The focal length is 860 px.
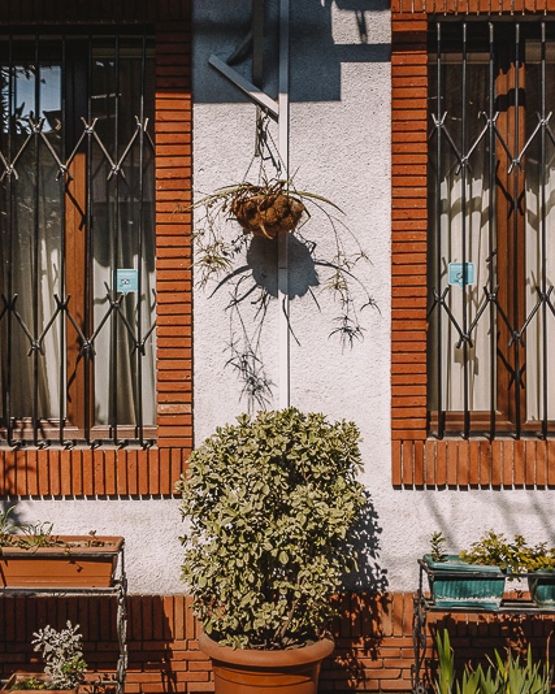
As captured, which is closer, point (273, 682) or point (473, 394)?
point (273, 682)

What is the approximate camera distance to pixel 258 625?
410 centimetres

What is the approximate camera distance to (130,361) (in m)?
5.16

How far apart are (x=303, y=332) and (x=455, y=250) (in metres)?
1.09

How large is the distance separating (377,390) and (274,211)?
1169mm

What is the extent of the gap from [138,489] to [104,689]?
3.62 feet

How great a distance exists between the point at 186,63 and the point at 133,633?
321 centimetres

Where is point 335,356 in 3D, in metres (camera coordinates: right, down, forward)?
(0.33, 0.06, 4.88)

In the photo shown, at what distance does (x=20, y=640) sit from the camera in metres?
4.76

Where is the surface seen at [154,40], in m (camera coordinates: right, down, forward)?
(-0.72, -1.79, 5.06)

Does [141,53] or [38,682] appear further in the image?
[141,53]

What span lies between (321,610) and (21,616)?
1731 millimetres

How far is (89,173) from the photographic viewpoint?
5.04 m

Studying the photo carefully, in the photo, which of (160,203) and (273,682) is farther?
(160,203)

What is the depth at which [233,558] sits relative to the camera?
4115mm

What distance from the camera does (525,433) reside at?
16.5ft

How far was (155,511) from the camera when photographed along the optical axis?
483 centimetres

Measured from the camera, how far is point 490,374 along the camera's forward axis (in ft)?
16.9

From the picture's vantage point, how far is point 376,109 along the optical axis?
192 inches

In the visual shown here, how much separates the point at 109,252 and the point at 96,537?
1690 millimetres

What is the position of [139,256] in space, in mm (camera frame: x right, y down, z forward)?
(-807, -529, 5058)
